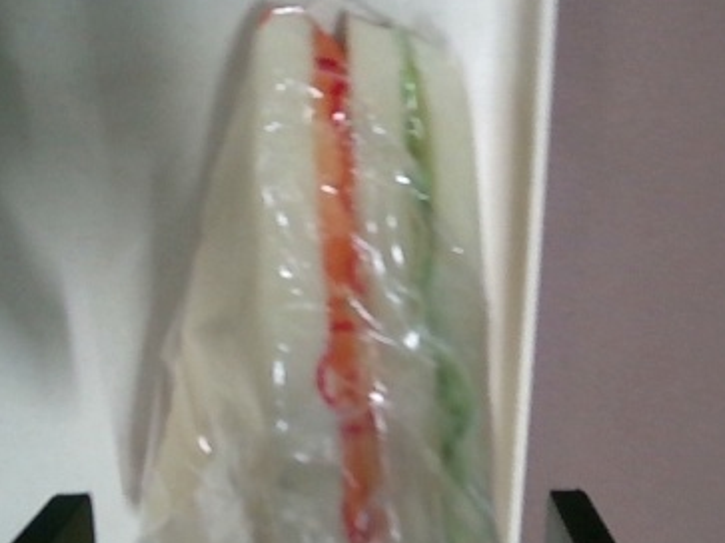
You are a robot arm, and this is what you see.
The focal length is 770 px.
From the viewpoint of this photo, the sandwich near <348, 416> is 143 millimetres away.
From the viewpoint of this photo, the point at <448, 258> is 165 millimetres away.
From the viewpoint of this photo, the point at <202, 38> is 169 millimetres away.
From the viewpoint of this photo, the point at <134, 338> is 195 millimetres away.
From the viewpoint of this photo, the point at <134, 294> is 190 millimetres away.
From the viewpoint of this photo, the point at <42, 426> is 200 millimetres away.
